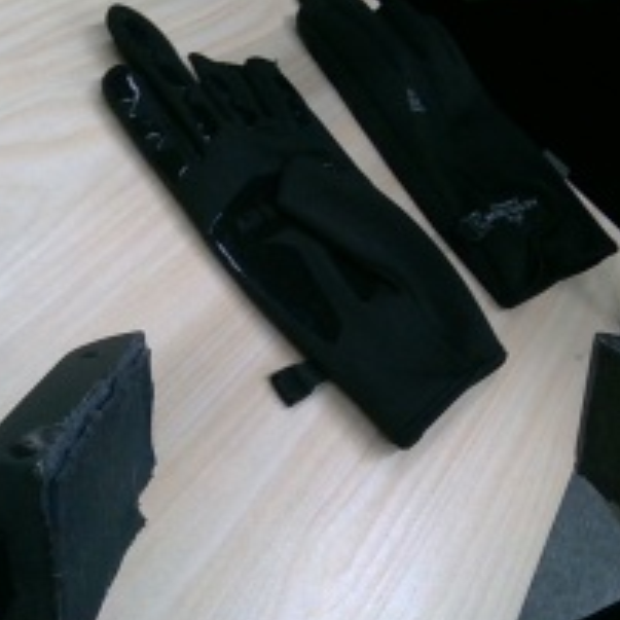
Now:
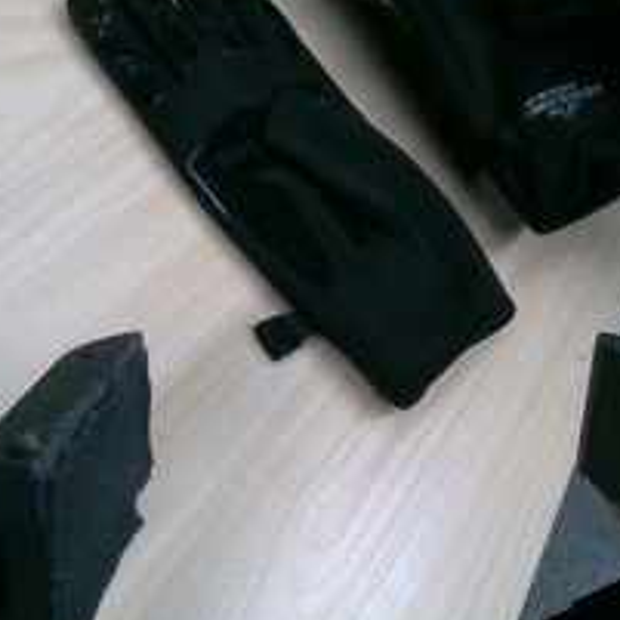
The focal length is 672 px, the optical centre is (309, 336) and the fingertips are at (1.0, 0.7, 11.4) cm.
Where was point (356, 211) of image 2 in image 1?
[361, 268]
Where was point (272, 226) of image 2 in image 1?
[285, 284]
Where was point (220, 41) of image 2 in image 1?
[238, 115]
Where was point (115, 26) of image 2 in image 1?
[144, 105]
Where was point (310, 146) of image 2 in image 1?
[318, 209]
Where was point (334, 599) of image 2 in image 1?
out of view
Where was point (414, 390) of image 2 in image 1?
[414, 431]
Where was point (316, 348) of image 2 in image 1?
[325, 394]
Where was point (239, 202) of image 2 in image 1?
[255, 263]
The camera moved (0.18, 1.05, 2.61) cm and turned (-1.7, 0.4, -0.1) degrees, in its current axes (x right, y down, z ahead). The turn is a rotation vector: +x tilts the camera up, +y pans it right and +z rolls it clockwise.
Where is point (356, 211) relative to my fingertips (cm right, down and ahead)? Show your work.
Match in image 1: (361, 268)
Lens distortion: small
Corrected for the turn = (361, 268) rotated by (1.7, -0.4, 0.1) degrees = (357, 248)
Parallax in y = 248 − 211 = 37 px
Pixels from centre = 248 − 336 = -88 px
Depth = (focal length × move down − pixels from centre × move ahead) ÷ parallax = (672 × 1.05 − (-88) × 2.61) ÷ 37 = (705.6 − (-229.68)) ÷ 37 = 935.28 ÷ 37 = 25.3 cm
Right of the camera = (x − centre x) × depth ÷ focal length = (356 − 309) × 25.3 ÷ 672 = 1.8 cm
Down from the camera = (y − centre y) × depth ÷ focal length = (211 − 336) × 25.3 ÷ 672 = -4.7 cm
From the fingertips = (right, down, depth) − fingertips = (1.8, -4.7, 25.3) − (1.0, 0.7, 11.4) = (0.8, -5.4, 13.9) cm
Would closing now pinch that exact spot? no
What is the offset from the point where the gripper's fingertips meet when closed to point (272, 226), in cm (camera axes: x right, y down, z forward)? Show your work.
Match in image 1: (285, 284)
Lens distortion: small
Corrected for the turn = (285, 284) rotated by (1.7, -0.4, 0.1) degrees = (280, 264)
Parallax in y = 264 − 226 = 38 px
Pixels from centre = 264 − 336 = -72 px
Depth = (focal length × move down − pixels from centre × move ahead) ÷ parallax = (672 × 1.05 − (-72) × 2.61) ÷ 38 = (705.6 − (-187.92)) ÷ 38 = 893.52 ÷ 38 = 23.5 cm
Right of the camera = (x − centre x) × depth ÷ focal length = (272 − 309) × 23.5 ÷ 672 = -1.3 cm
Down from the camera = (y − centre y) × depth ÷ focal length = (226 − 336) × 23.5 ÷ 672 = -3.8 cm
From the fingertips = (right, down, depth) − fingertips = (-1.3, -3.8, 23.5) − (1.0, 0.7, 11.4) = (-2.3, -4.5, 12.1) cm
Would closing now pinch that exact spot? no
